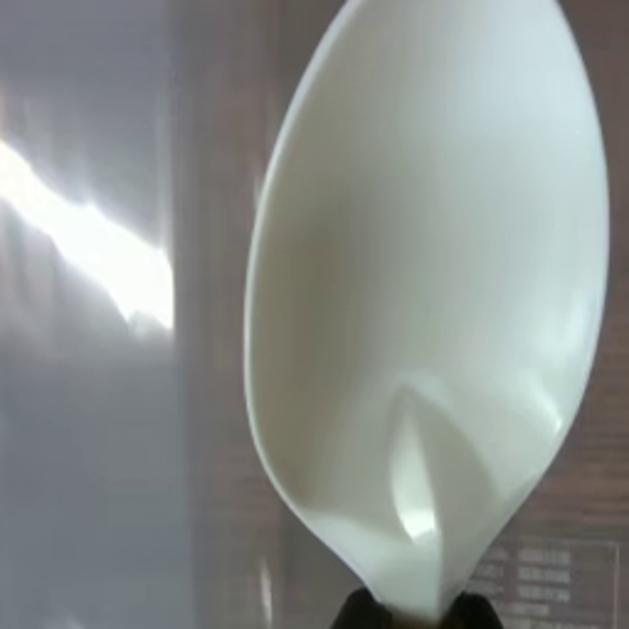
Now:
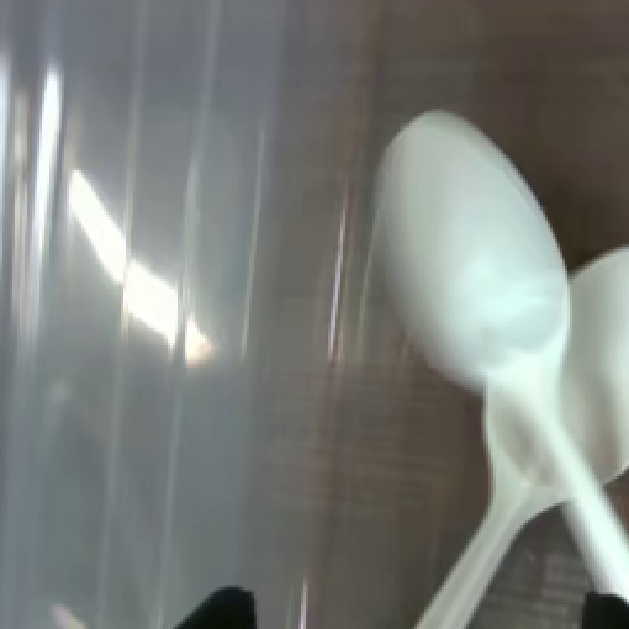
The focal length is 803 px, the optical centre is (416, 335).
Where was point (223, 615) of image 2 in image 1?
on the gripper
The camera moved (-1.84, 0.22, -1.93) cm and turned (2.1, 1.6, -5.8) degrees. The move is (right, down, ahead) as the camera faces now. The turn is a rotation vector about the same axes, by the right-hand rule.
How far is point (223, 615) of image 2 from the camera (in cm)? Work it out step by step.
Match in image 1: it moves with the camera, so can't triangulate
Estimated depth ≈ 8.3 cm
